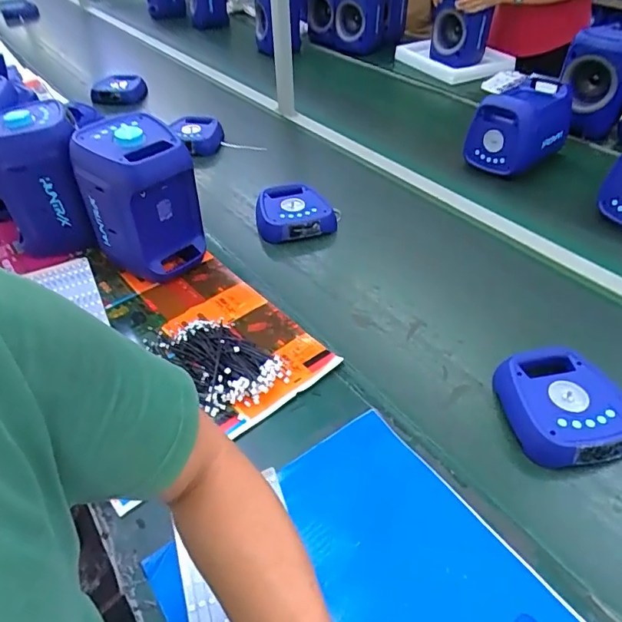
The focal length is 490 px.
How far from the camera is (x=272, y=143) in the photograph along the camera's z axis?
1287mm

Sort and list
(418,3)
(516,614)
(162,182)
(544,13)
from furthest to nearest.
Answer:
(418,3)
(544,13)
(162,182)
(516,614)

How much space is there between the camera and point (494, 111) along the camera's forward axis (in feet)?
3.421

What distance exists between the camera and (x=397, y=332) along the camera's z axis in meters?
0.802

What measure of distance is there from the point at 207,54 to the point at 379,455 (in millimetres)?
1341

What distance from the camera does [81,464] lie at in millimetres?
263

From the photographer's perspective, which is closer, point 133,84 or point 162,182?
point 162,182

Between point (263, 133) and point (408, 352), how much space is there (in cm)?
81.8

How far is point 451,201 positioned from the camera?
3.528 ft

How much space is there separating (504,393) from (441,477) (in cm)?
15.5

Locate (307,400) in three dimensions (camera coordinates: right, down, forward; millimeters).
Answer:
(-5, 128, 705)

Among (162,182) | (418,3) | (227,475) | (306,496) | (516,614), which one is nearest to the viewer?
(227,475)

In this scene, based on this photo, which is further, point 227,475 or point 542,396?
point 542,396

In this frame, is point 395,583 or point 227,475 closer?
point 227,475

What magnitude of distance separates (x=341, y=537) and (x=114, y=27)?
1.771 metres

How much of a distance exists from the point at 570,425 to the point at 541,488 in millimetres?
92

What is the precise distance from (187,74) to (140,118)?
0.812m

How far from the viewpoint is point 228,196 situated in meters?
1.069

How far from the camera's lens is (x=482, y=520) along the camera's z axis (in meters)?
0.575

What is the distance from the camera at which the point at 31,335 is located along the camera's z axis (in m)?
0.233

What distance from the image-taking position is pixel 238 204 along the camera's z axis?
105.2 cm

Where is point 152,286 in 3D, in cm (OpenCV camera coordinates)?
(-27.8, -4.2, 86.2)

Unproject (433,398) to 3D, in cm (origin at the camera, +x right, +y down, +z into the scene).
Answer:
(17.7, 12.6, 71.2)
